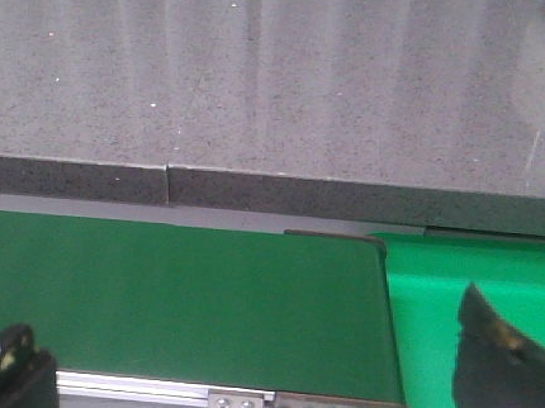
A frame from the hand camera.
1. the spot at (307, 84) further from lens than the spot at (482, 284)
yes
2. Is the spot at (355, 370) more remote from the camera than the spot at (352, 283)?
no
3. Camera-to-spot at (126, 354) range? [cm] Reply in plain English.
It's 38.9 cm away.
